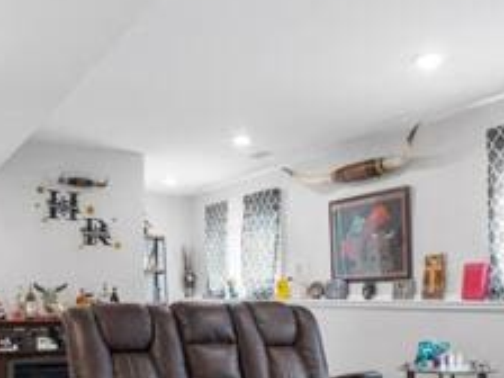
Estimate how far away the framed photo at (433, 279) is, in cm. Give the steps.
Edge pixels: (435, 252), (432, 299)
True span ≈ 35.0 cm
Span in pixels = √((435 − 432)² + (299 − 252)²) = 47 px
Focal length ≈ 700 px
Depth = focal length × true span / span in pixels = 700 × 35.0 / 47 = 521.3 cm
